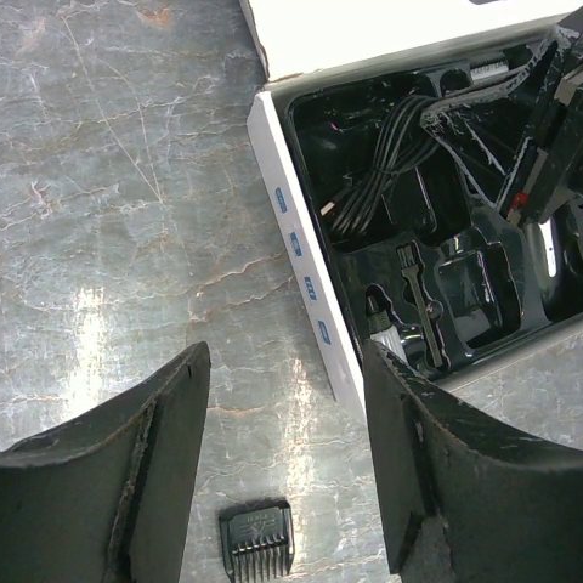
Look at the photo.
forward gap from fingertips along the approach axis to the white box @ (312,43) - 0.202 meters
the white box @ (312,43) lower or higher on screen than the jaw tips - Higher
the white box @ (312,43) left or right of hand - Right
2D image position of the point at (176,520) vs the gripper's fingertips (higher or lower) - Lower
